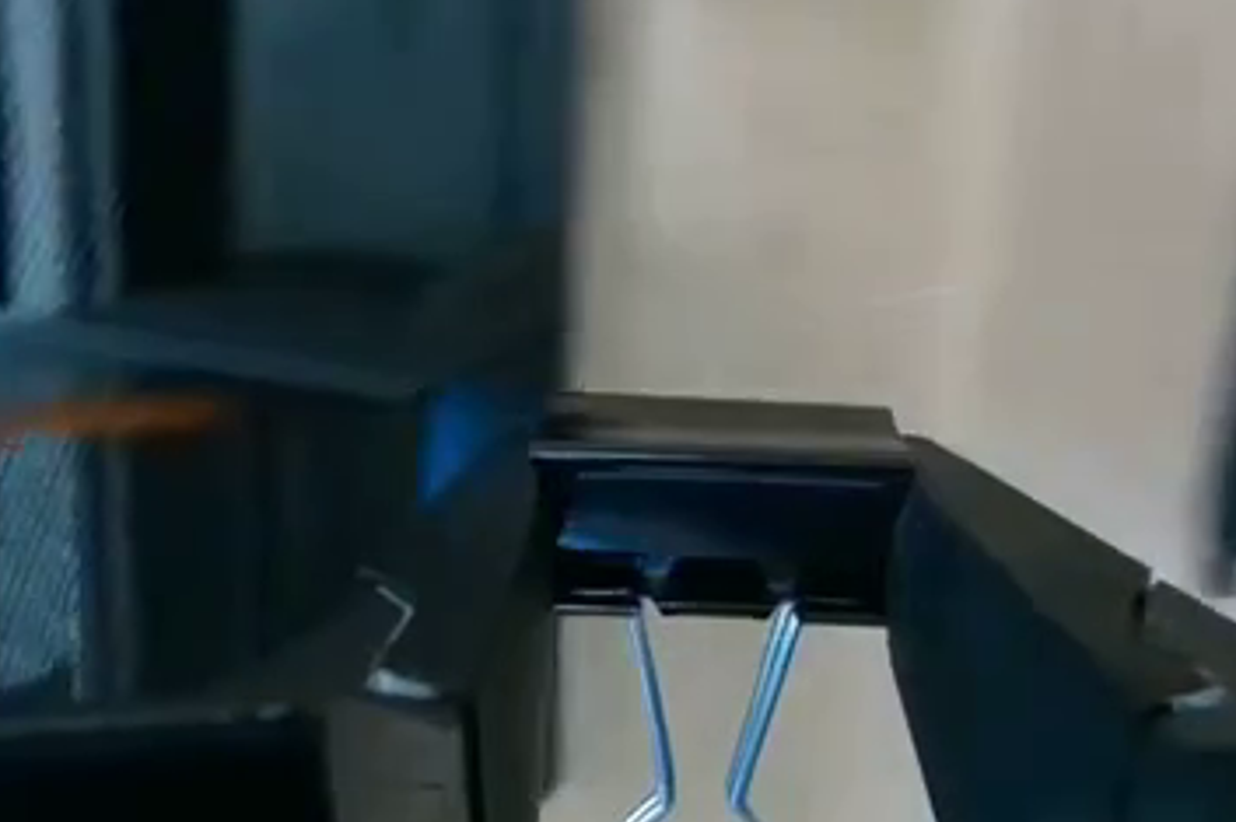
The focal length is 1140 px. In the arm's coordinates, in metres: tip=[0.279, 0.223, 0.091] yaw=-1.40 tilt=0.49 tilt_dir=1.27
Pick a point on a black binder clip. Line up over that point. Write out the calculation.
Black binder clip: pixel (723, 533)
Where the gripper would land: (753, 497)
Error right in the image ≈ 0.002 m
Error up in the image ≈ 0.001 m
Image right, in the arm's axes = (cos(yaw), sin(yaw)) = (cos(-1.40), sin(-1.40)) = (0.170, -0.985)
Image up, in the arm's axes = (-sin(yaw), cos(yaw)) = (0.985, 0.170)
Move = error right × image right + error up × image up = 0.002 × (0.170, -0.985) + 0.001 × (0.985, 0.170) = (0.001, -0.002) m
Target = tip + move = (0.279, 0.223) + (0.001, -0.002) = (0.280, 0.221) m
Length of the move = √(0.001² + (-0.002)²) = 0.002 m
Lined up to begin with (within 0.02 m)? 0.002 < 0.02, so yes
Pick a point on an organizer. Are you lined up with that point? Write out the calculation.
Organizer: pixel (278, 47)
Where the gripper would land: (753, 497)
Error right in the image ≈ -0.146 m
Error up in the image ≈ 0.055 m
Image right, in the arm's axes = (cos(yaw), sin(yaw)) = (cos(-1.40), sin(-1.40)) = (0.170, -0.985)
Image up, in the arm's axes = (-sin(yaw), cos(yaw)) = (0.985, 0.170)
Move = error right × image right + error up × image up = -0.146 × (0.170, -0.985) + 0.055 × (0.985, 0.170) = (0.029, 0.153) m
Target = tip + move = (0.279, 0.223) + (0.029, 0.153) = (0.308, 0.376) m
Length of the move = √(0.029² + 0.153²) = 0.156 m
Lined up (within 0.02 m)? 0.156 ≥ 0.02, so no
